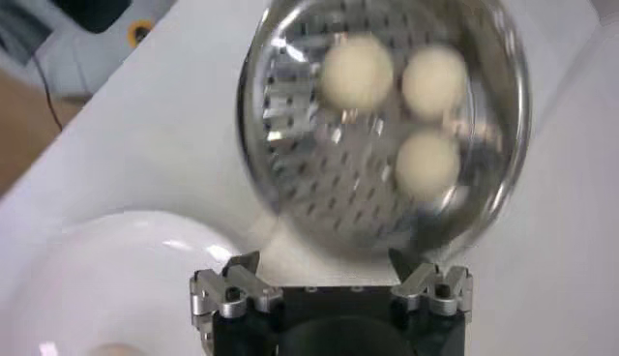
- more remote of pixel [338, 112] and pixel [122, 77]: pixel [122, 77]
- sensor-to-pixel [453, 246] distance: 32.1 cm
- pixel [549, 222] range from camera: 62.9 cm
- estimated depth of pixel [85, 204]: 40.8 cm
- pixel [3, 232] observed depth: 38.5 cm
